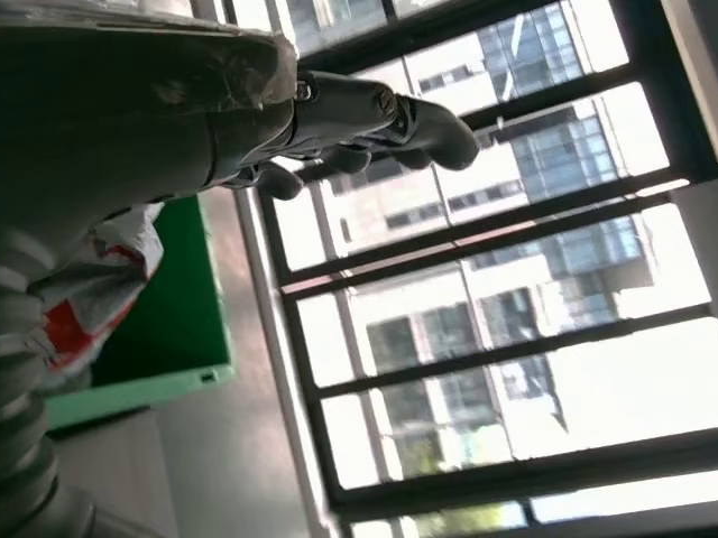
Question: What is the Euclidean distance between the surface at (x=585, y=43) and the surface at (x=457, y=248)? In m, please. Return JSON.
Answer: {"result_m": 1.26}

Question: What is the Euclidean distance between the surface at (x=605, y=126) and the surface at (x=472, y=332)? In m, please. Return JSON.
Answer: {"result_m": 1.28}

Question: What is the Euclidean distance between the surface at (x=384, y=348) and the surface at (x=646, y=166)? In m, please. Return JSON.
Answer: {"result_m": 1.67}

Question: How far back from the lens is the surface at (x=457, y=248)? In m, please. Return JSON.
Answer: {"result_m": 2.73}

